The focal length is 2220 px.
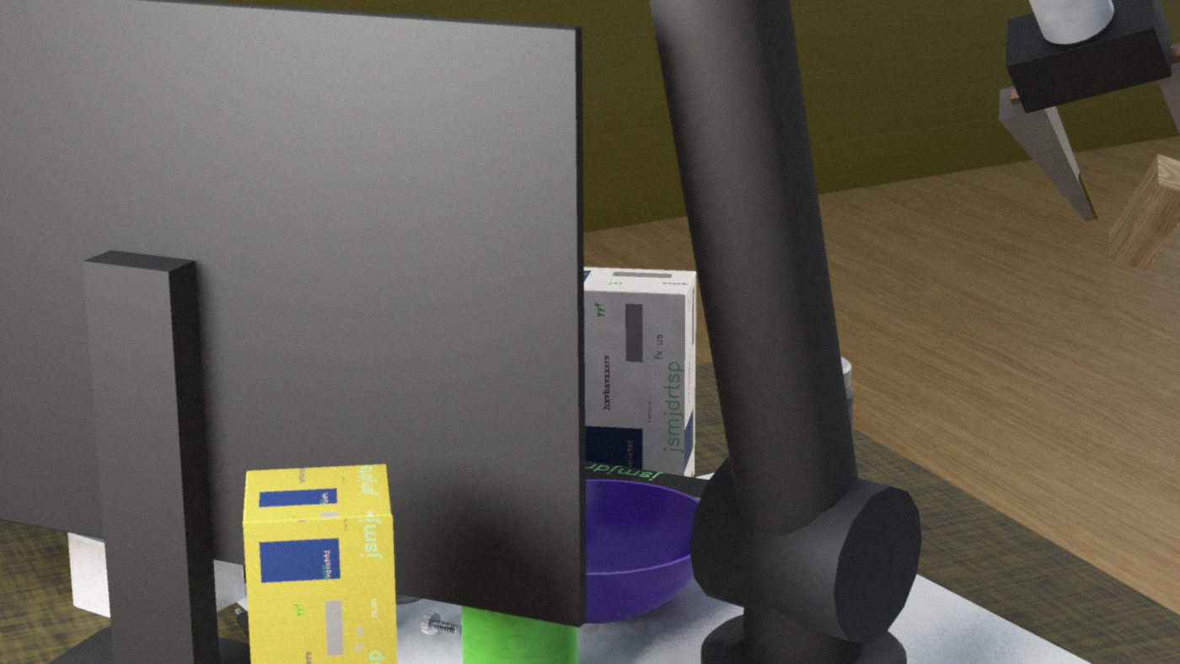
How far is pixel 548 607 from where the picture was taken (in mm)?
1160

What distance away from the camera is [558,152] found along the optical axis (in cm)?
108.5

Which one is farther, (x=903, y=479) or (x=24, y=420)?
(x=903, y=479)

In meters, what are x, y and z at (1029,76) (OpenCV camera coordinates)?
(0.289, -0.168, 1.460)

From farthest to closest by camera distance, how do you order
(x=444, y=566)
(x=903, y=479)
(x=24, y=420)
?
(x=903, y=479)
(x=24, y=420)
(x=444, y=566)

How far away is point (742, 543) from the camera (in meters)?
1.251

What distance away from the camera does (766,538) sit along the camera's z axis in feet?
4.073

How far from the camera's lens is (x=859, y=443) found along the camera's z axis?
172.9cm

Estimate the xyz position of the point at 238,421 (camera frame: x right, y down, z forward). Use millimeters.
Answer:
(-192, 49, 1212)

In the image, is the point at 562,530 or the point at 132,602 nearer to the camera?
the point at 562,530

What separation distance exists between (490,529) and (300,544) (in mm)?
141

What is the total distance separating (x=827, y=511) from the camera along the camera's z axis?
4.032ft

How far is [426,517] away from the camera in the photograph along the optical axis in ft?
3.862

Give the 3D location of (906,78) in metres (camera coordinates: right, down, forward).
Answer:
(0.864, -0.691, 6.067)

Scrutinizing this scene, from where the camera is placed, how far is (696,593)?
4.778 ft

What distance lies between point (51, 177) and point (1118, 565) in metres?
2.654

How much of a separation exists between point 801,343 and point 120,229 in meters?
0.375

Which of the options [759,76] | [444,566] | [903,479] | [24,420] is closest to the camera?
[759,76]

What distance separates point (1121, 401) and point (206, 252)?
3397 millimetres

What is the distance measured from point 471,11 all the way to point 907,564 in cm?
414.9

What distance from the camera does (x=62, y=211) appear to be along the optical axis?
4.013 feet

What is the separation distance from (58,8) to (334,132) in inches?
6.94

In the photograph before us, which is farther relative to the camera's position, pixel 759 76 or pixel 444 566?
pixel 444 566
